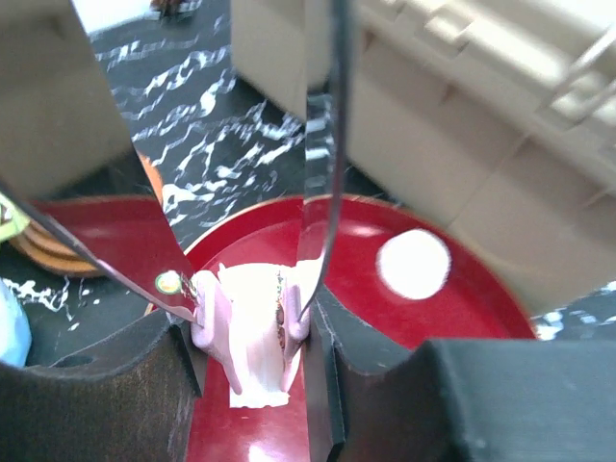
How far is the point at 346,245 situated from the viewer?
0.369 m

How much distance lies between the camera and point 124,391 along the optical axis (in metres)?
0.060

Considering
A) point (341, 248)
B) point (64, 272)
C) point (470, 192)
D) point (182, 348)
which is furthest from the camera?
point (341, 248)

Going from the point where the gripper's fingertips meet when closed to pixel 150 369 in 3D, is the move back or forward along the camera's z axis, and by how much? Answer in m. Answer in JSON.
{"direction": "back", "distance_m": 0.075}

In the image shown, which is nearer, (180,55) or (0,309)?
(0,309)

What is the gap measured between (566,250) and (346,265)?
15.9 cm

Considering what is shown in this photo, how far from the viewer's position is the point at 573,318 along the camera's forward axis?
0.379 meters

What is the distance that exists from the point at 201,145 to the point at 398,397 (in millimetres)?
393

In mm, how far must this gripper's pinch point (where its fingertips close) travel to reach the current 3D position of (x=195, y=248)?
181

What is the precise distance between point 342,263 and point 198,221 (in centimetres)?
12.9

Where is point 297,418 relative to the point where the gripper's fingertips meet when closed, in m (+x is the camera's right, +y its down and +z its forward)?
(0.012, 0.108, 0.133)

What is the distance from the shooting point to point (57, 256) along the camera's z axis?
28.5 centimetres

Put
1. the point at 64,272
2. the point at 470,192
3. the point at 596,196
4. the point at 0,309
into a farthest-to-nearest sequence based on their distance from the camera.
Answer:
the point at 470,192 > the point at 64,272 > the point at 596,196 > the point at 0,309

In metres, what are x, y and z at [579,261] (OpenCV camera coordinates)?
(0.189, 0.021, 0.303)

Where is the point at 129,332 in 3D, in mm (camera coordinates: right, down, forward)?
(-39, 22, 88)

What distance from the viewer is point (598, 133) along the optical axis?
9.22 inches

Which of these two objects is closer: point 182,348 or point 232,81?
point 182,348

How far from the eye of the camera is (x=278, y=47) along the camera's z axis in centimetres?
40.0

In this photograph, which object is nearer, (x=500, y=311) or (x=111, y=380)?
(x=111, y=380)

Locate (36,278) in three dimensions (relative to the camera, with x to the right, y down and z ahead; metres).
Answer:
(-0.206, 0.036, 0.299)

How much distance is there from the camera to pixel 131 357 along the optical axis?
0.236ft

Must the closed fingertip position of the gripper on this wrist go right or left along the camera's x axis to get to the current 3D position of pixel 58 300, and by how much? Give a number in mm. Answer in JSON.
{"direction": "left", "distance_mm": 166}

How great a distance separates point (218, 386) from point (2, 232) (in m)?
0.179

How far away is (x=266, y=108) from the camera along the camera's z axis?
459 mm

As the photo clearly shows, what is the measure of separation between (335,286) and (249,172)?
0.459 feet

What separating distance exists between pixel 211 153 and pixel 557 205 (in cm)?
29.2

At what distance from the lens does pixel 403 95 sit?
333 millimetres
